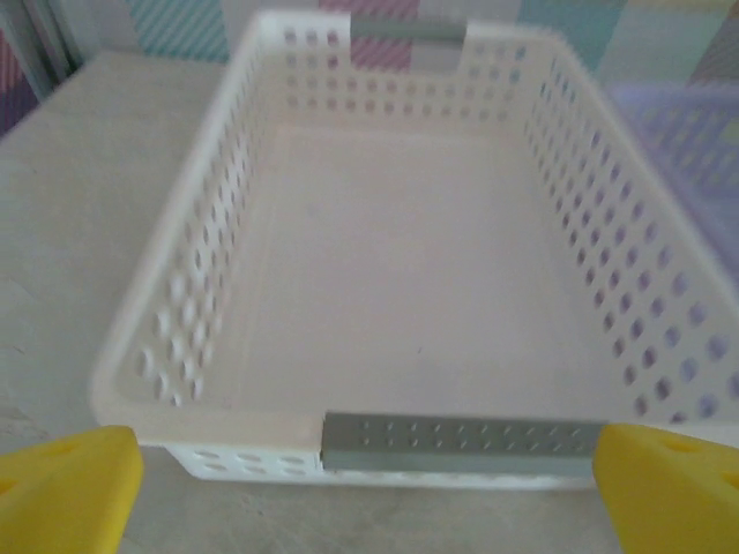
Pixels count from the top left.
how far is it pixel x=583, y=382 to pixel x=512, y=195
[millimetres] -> 143
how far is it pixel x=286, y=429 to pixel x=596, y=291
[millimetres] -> 186
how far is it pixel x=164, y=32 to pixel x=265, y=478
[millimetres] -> 422
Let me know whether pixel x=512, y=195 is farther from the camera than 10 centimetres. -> yes
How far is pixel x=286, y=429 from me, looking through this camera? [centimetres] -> 11.8
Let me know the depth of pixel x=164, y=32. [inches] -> 16.6
